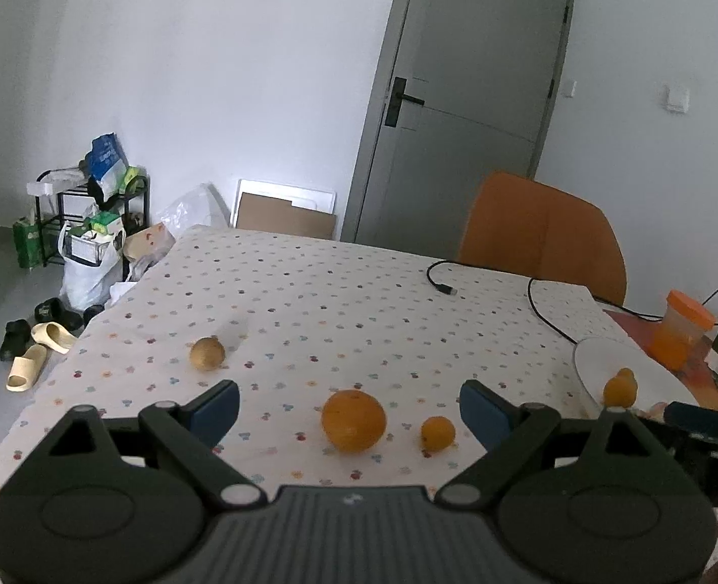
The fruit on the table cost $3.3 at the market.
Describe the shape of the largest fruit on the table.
round, like a ball
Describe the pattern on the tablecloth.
small scattered multicoloured spots
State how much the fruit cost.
$3.3
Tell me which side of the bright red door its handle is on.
The door is grey, not red, and its handle is on the left side.
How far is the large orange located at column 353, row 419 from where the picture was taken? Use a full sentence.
In this image, the depth of the large orange located at column 353, row 419 is roughly 0.224 meters.
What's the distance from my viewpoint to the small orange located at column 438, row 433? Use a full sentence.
The z-distance from the camera to the small orange located at column 438, row 433 is 0.244 meters.
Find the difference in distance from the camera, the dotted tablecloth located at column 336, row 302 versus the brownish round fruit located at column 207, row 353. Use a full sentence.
The front-to-back separation from the brownish round fruit located at column 207, row 353 back to the dotted tablecloth located at column 336, row 302 is 0.145 meters.
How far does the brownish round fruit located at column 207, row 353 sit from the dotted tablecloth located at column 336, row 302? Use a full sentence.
Between the dotted tablecloth located at column 336, row 302 and the brownish round fruit located at column 207, row 353, the distance is 0.174 meters.
